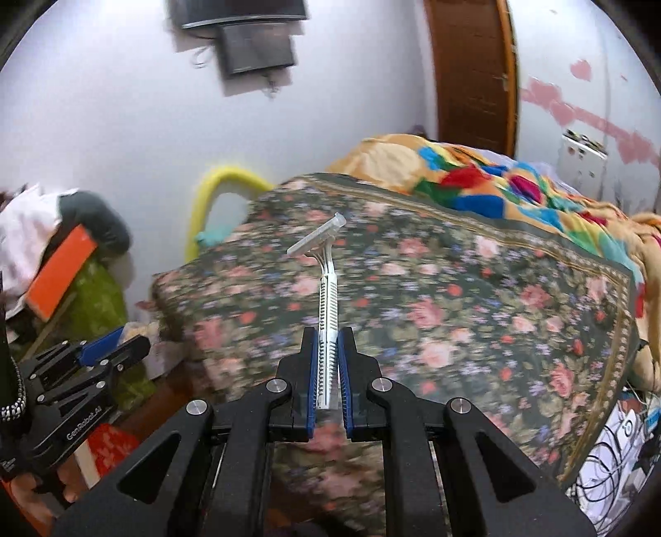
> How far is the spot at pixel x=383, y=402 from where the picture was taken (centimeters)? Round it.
7 cm
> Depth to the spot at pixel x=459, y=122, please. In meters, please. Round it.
2.02 m
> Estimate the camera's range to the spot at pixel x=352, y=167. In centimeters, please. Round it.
71 cm
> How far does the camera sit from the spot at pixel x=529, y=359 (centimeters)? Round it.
27 cm
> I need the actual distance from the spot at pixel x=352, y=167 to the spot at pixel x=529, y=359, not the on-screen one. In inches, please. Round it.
26 in
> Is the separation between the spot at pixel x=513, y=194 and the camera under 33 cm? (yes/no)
No
